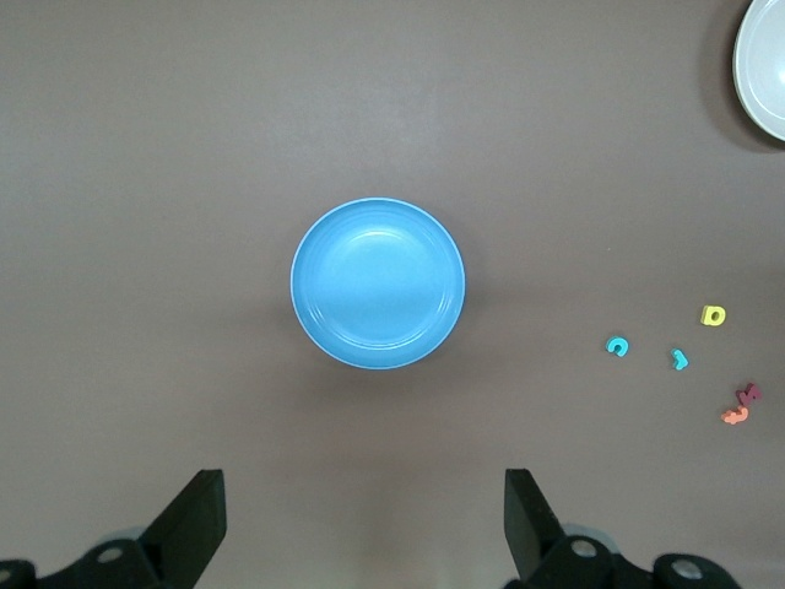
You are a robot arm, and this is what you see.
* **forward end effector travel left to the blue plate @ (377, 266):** 0.394 m
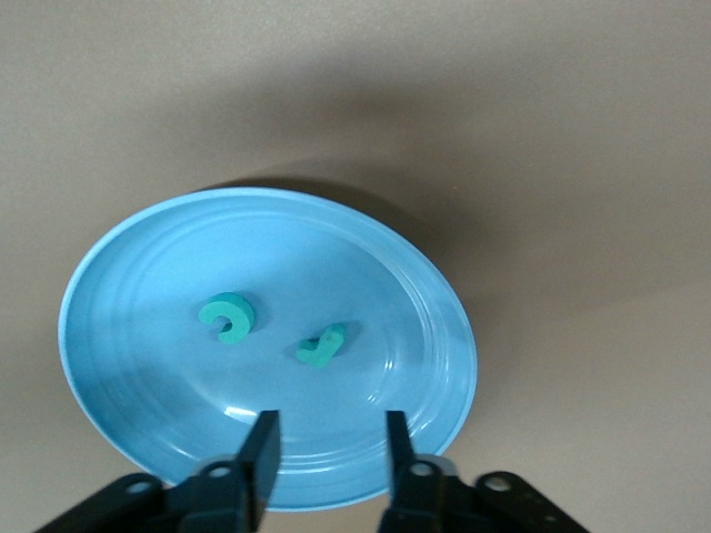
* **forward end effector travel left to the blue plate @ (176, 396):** 0.068 m
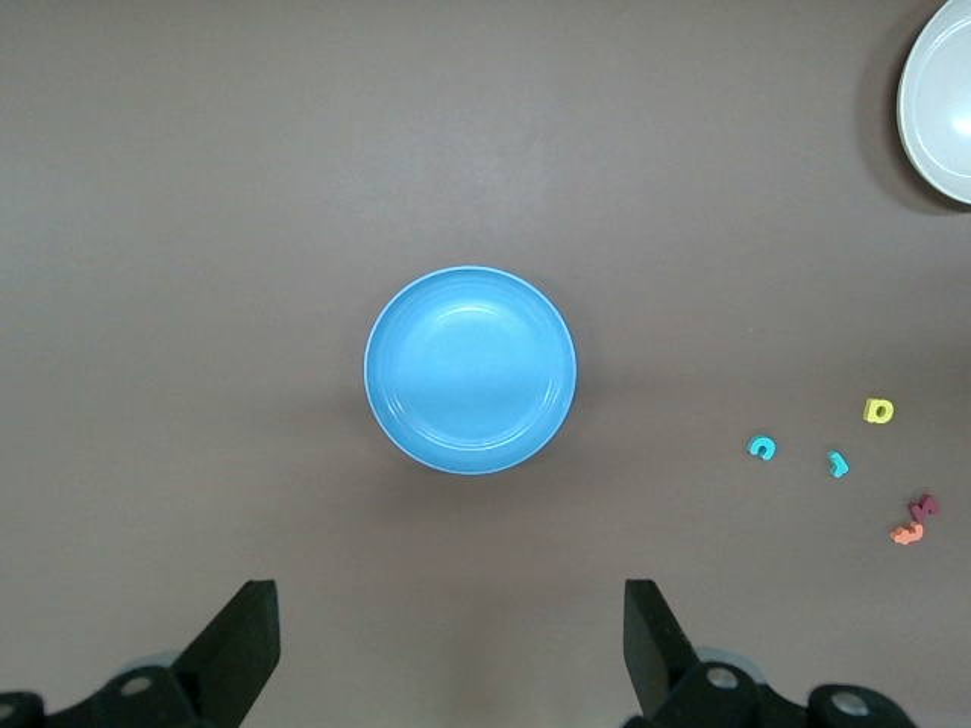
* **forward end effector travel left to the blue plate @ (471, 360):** 0.405 m
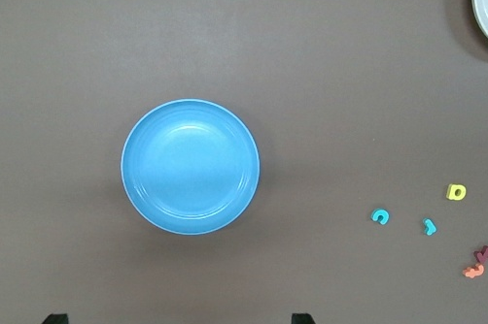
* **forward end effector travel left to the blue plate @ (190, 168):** 0.397 m
